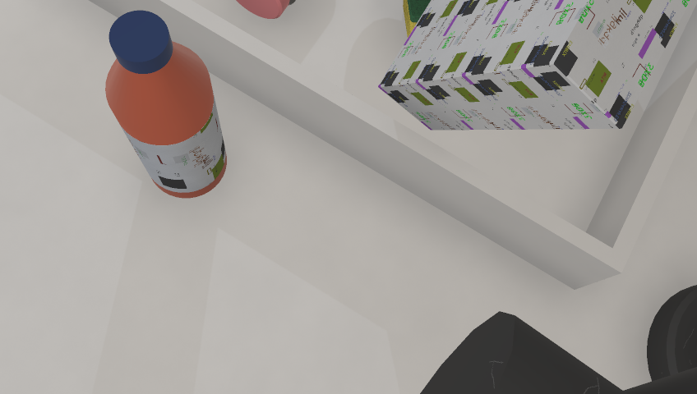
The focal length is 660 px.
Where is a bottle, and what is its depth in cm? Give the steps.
Location: (165, 106)
Endpoints: (121, 128), (209, 78)
Apparent span = √((209 - 121)² + (128 - 78)²) = 101 px
Real span ≈ 5.9 cm
Depth = focal length · real span / apparent span = 660 · 5.9 / 101 = 38.6 cm
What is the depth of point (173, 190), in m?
0.49
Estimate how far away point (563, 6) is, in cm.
33.8
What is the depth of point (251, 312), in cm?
48.8
